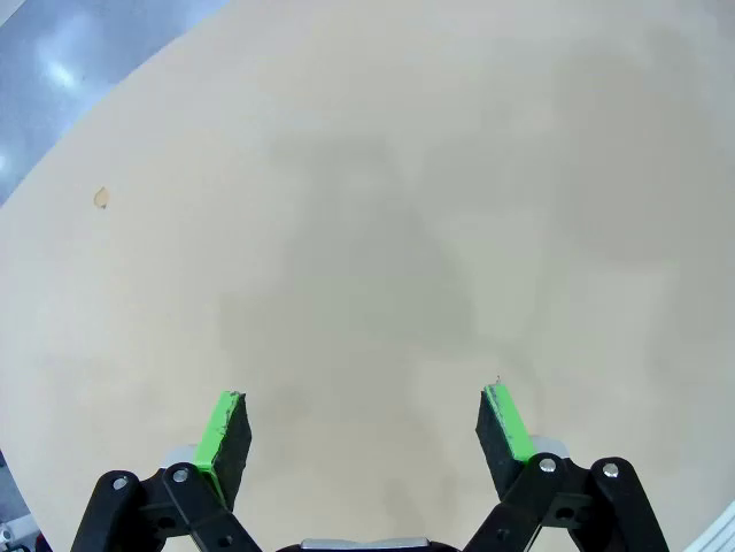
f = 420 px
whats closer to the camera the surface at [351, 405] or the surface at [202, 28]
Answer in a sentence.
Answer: It's the surface at [351, 405].
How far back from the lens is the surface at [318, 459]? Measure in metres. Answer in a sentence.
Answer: It's 0.246 m away.
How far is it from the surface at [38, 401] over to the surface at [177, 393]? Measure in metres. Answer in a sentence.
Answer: It's about 0.160 m.
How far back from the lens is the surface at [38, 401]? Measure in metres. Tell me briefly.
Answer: 0.274 m.
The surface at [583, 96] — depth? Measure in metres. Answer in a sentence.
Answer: I'd say 0.257 m.
